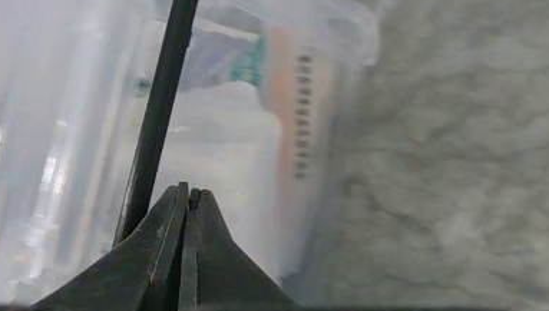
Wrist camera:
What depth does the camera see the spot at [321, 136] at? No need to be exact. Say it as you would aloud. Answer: Twenty-three centimetres.
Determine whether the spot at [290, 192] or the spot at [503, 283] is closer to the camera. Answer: The spot at [503, 283].
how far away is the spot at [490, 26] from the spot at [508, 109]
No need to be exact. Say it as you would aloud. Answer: Three centimetres.
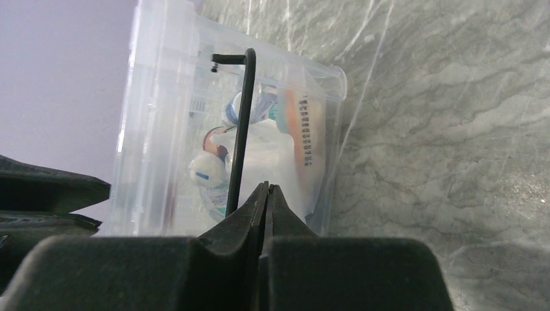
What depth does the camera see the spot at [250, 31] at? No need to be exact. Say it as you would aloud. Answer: Thirty-eight centimetres.
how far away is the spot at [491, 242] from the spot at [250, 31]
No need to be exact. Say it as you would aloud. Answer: Thirty-six centimetres.
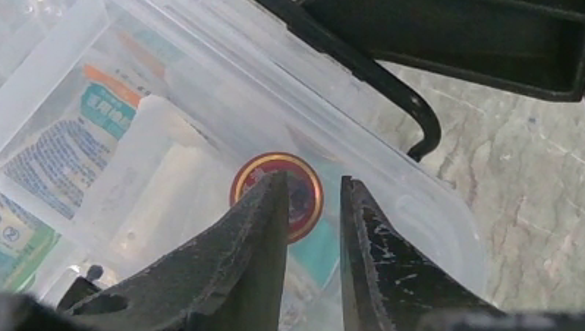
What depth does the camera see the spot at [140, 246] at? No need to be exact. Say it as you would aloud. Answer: Fifteen centimetres.
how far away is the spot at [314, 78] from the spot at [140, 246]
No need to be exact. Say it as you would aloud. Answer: Six centimetres.
